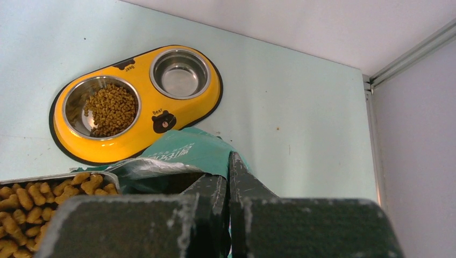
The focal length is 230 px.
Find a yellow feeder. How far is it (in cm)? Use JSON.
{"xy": [168, 76], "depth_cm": 54.5}
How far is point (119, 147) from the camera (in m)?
0.442
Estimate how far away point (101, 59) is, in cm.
53.0
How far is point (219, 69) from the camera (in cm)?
59.9
